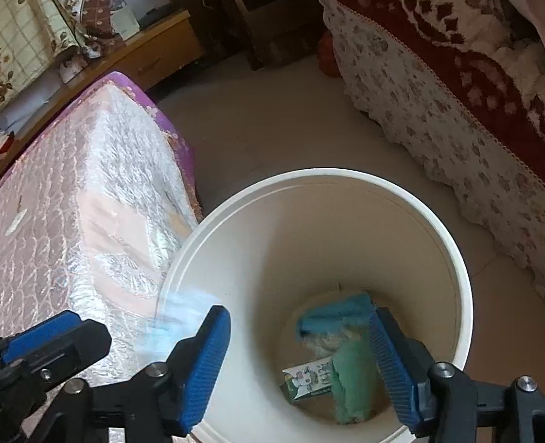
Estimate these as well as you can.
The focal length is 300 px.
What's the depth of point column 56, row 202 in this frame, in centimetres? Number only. 28.3
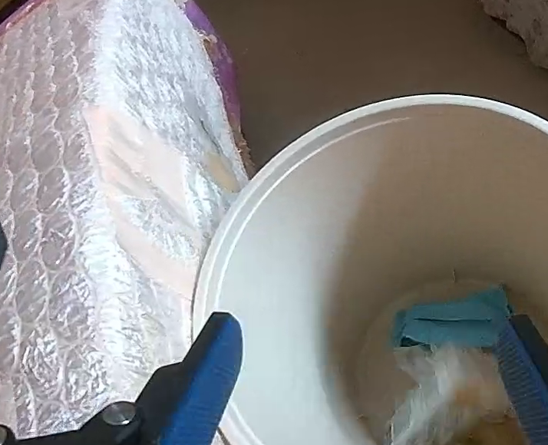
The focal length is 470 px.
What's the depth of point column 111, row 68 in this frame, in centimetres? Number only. 36.0
